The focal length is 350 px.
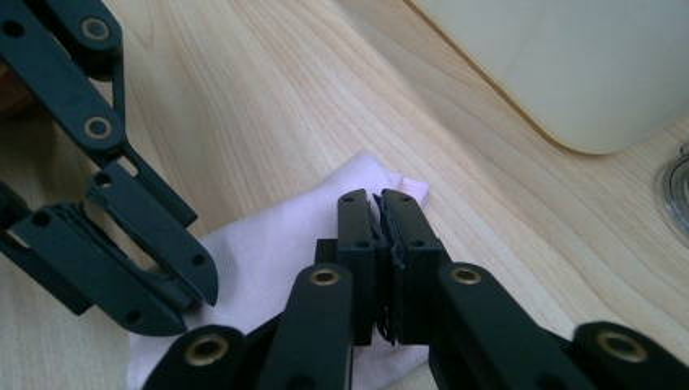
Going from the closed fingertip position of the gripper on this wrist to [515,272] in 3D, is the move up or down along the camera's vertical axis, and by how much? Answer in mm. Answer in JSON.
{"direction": "down", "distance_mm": 22}

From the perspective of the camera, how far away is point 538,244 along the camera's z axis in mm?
137

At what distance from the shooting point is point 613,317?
124 mm

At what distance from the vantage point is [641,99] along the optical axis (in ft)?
0.424

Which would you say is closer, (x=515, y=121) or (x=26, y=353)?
(x=26, y=353)

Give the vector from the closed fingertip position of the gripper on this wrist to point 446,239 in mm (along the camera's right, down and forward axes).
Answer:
(30, 11, 22)

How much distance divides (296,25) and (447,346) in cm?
18.3

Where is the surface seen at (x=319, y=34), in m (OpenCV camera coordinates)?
(-0.013, -0.087, 0.191)

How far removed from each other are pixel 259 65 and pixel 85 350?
13.5 cm

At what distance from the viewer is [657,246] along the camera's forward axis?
0.463 ft

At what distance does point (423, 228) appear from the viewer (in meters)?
0.074

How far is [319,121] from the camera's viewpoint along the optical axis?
0.523ft

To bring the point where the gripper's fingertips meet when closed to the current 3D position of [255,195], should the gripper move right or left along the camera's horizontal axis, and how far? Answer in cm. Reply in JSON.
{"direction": "left", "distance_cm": 4.3}

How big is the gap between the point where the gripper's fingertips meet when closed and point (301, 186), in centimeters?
3.9

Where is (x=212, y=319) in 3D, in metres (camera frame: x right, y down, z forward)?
(-0.036, 0.034, 0.096)

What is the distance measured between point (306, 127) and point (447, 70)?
3.33 inches

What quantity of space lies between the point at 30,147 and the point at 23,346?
0.079 metres

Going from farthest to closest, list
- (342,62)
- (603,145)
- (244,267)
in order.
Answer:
(342,62) > (603,145) > (244,267)

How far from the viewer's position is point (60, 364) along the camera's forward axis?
10.2 centimetres

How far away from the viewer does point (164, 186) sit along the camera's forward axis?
9.0 cm

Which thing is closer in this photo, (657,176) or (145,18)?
(657,176)

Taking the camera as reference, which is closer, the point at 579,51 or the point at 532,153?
the point at 579,51

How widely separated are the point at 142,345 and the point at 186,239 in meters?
0.044

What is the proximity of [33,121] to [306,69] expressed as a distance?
0.389 ft

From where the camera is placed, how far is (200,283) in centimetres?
8.7

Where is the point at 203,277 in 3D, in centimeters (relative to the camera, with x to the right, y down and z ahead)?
(-3.5, 2.0, 8.7)

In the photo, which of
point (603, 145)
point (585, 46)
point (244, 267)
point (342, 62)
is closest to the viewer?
point (244, 267)
